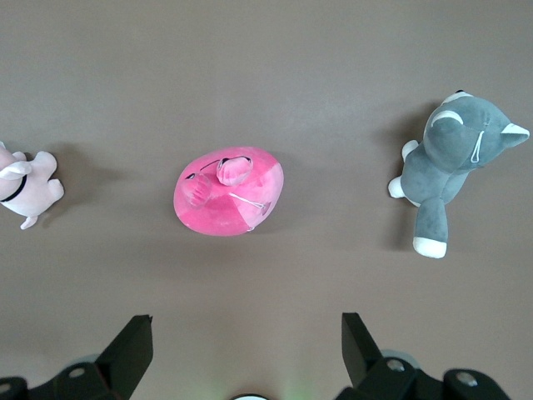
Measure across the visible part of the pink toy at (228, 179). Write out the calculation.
Real size ≈ 14.4 cm
Endpoints: (228, 147), (228, 236)
Size in the image = 236 - 147 = 89 px
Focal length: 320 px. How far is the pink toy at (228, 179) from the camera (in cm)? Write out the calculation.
Depth = focal length · real size / size in the image = 320 · 14.4 / 89 = 51.8 cm
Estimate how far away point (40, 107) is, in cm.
59.9
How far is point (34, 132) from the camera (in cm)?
60.6
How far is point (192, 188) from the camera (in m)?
0.424
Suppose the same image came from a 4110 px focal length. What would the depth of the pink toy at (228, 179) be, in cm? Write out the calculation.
Depth = focal length · real size / size in the image = 4110 · 14.4 / 89 = 665.0 cm
